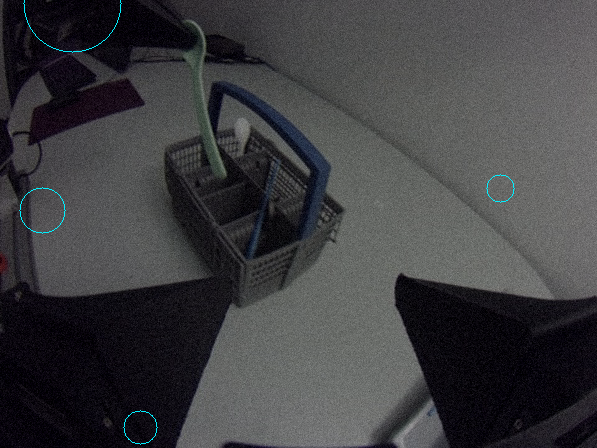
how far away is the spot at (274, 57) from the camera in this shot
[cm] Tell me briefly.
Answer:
Roughly 98.1 centimeters.
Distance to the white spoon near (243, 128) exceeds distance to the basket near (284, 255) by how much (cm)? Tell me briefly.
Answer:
The gap is 10.7 centimeters.
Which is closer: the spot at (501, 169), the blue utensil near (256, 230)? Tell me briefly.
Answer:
Looks like the blue utensil near (256, 230).
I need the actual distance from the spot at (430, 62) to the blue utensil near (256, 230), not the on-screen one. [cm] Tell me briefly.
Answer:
~63.8 centimeters
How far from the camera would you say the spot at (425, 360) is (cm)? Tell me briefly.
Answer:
8.0 centimeters.
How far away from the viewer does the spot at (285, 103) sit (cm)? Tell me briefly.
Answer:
Its depth is about 78.8 centimeters.
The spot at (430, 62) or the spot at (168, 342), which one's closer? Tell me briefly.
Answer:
The spot at (168, 342) is the nearer one.
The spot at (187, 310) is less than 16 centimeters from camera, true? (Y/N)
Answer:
Y
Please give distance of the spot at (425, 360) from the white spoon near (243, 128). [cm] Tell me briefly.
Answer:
I get 40.9 centimeters.
